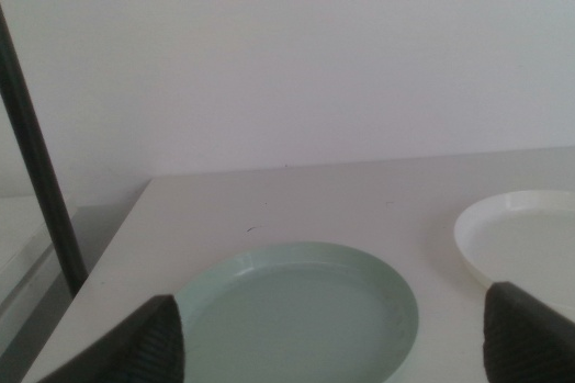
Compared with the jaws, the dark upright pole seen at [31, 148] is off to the left.
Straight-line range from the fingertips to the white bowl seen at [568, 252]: 384 millimetres.
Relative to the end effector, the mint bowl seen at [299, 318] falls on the left.
